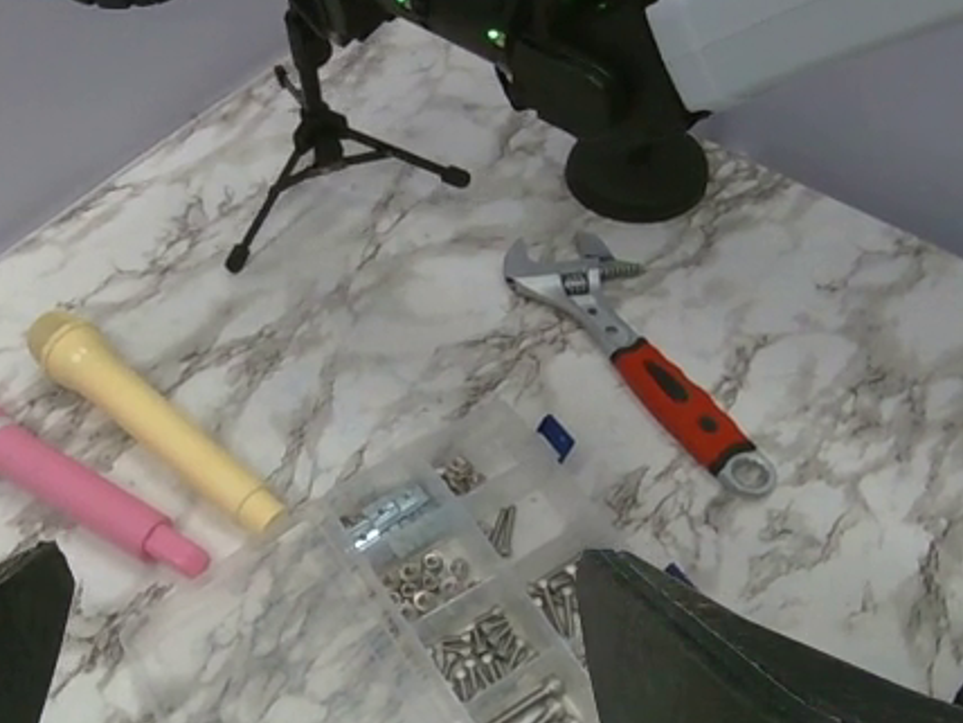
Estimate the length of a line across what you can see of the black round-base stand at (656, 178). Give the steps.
Real span ≈ 10.7 cm
Edges: (568, 186), (707, 174)
Apparent span = sqrt((707 - 568)^2 + (186 - 174)^2) = 140 px
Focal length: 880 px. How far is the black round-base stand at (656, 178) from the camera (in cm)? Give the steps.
Depth = focal length * real span / apparent span = 880 * 10.7 / 140 = 67.3 cm
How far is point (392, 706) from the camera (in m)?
0.492
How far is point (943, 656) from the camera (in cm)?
48.4
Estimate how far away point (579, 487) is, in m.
0.542
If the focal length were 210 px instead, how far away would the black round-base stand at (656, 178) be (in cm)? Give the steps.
Depth = focal length * real span / apparent span = 210 * 10.7 / 140 = 16.1 cm
